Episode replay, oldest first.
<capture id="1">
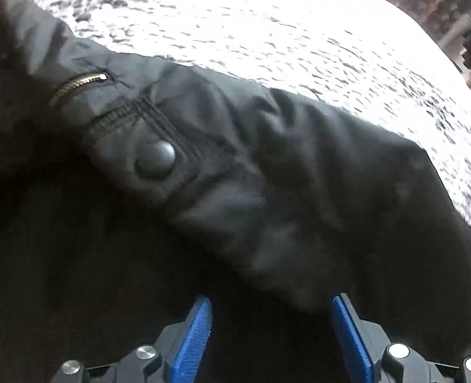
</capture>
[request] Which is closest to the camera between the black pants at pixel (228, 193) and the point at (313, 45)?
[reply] The black pants at pixel (228, 193)
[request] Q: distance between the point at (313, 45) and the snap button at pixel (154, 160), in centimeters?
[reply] 32.7 centimeters
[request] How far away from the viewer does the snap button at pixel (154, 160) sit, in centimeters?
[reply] 12.0 centimeters
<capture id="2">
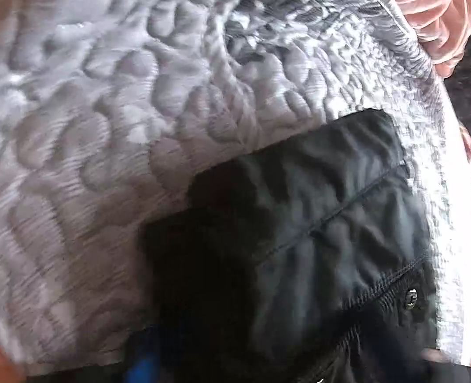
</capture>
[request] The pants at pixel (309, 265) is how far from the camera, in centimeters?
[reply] 8.0 centimeters
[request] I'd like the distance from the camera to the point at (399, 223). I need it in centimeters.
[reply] 10.4 centimeters
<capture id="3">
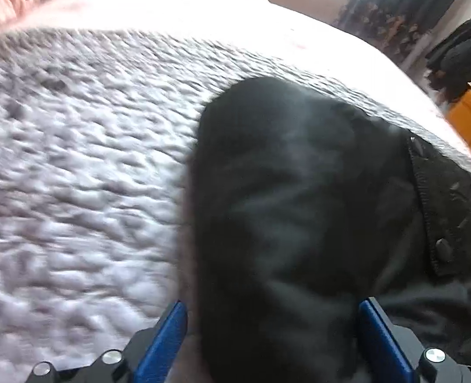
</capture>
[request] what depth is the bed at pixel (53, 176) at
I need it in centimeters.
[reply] 18.7 centimeters
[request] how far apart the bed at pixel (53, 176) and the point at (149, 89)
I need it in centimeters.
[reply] 15.8 centimeters
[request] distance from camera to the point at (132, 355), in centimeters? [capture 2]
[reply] 6.8 centimeters
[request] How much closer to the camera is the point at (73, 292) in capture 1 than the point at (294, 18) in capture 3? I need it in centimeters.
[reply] 80.7 centimeters
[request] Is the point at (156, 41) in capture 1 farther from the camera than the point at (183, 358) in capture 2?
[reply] Yep
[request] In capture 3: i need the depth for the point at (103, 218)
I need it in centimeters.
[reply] 17.9 centimeters
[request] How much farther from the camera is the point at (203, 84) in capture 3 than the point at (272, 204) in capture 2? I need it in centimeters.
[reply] 25.3 centimeters
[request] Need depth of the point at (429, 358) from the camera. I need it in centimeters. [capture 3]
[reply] 5.4 centimeters
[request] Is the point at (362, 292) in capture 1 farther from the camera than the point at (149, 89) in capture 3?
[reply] Nope
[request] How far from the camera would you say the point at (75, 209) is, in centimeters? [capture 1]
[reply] 15.1 centimeters
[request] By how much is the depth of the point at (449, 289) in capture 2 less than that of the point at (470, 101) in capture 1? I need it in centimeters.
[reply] 22.5 centimeters
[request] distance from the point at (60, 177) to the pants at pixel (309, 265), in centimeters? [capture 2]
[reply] 9.0 centimeters
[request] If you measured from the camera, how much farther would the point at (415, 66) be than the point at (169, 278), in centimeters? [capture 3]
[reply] 230.7 centimeters
